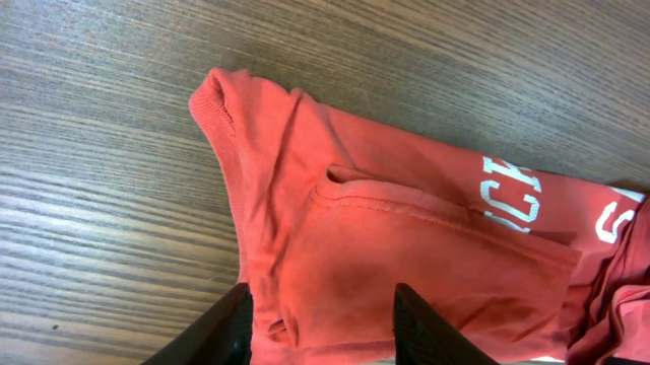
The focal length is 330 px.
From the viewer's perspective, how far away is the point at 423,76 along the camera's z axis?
18.3cm

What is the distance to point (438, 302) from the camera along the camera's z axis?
209 millimetres

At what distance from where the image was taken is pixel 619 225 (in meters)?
0.234

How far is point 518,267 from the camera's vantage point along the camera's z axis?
20.7 centimetres

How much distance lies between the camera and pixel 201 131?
17.1cm

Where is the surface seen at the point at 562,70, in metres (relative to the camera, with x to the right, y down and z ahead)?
(0.144, -0.069, 0.198)

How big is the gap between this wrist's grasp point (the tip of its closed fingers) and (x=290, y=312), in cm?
10.2

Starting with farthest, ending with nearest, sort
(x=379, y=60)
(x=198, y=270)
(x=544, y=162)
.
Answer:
(x=544, y=162)
(x=198, y=270)
(x=379, y=60)

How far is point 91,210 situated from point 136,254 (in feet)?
0.112

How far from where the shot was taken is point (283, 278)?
0.185 metres

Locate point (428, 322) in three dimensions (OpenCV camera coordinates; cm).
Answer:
(2.2, 3.0, 7.0)

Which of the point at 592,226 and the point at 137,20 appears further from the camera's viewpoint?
the point at 592,226

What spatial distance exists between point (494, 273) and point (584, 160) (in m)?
0.104

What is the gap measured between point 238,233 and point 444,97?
0.141 meters

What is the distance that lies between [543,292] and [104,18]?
0.291 meters

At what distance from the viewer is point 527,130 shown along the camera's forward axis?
208mm

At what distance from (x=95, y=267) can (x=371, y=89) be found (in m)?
0.184

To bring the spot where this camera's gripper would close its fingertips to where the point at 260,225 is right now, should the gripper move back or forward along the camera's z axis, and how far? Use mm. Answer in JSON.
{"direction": "forward", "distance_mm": 82}

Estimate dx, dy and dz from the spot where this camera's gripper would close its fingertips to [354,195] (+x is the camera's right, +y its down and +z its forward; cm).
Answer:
(1.7, -2.8, 8.1)

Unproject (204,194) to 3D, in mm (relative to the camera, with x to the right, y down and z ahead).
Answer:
(-67, 6, 183)

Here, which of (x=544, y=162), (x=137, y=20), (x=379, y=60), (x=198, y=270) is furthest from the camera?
(x=544, y=162)

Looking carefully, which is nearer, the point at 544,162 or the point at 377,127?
the point at 377,127

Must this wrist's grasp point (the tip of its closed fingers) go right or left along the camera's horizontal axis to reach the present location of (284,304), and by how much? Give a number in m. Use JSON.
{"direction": "left", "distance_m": 0.022}

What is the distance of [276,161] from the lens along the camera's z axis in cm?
17.3

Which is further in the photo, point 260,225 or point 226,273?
point 226,273

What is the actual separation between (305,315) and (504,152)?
0.160 meters

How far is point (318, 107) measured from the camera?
173 millimetres
